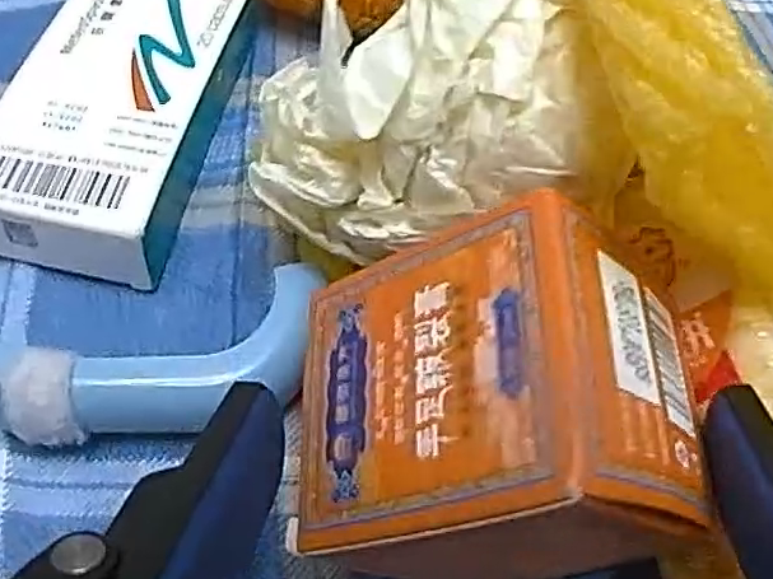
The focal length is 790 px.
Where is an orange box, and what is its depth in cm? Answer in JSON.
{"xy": [494, 411], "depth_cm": 9.4}
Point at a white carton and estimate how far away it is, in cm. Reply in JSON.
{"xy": [83, 164], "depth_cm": 14.8}
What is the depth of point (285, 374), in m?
0.14
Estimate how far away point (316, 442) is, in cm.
11.0
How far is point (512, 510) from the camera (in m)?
0.09
